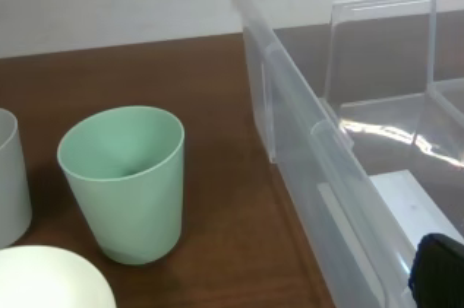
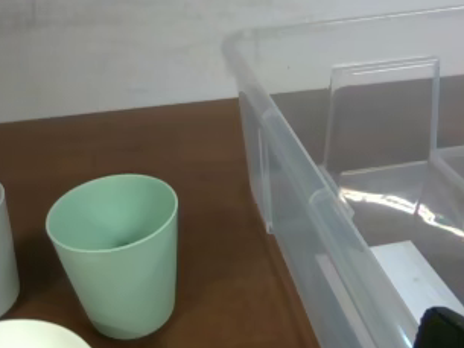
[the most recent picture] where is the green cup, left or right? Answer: Left
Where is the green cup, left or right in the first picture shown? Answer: Left
